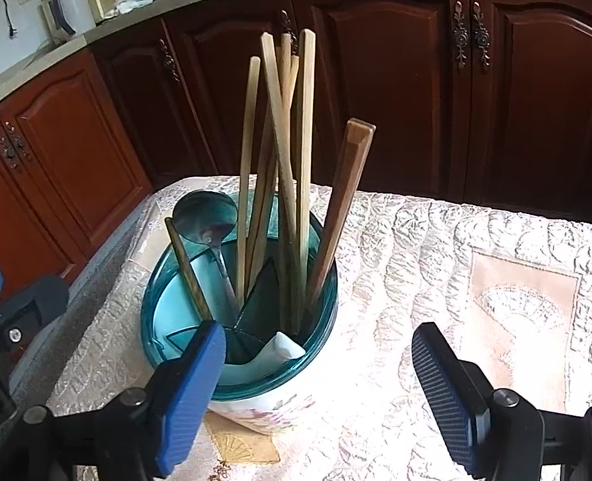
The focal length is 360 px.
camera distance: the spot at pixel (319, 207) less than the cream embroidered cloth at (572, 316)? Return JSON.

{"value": false}

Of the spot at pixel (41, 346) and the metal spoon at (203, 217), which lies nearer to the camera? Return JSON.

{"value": "metal spoon at (203, 217)"}

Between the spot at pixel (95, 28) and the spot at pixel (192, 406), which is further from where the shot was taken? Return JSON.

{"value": "spot at pixel (95, 28)"}

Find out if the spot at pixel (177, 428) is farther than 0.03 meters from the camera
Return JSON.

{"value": true}

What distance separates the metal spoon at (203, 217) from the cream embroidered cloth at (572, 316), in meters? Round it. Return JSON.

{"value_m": 0.29}

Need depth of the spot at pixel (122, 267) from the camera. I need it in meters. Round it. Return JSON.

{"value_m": 0.38}

